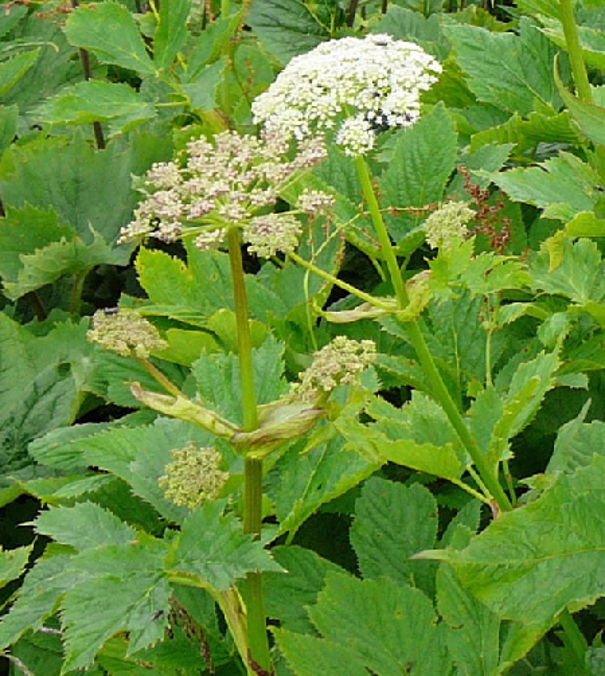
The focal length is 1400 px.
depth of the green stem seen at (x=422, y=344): 919 millimetres.
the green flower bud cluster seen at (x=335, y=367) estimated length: 61 millimetres.
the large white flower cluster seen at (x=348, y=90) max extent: 126 millimetres.
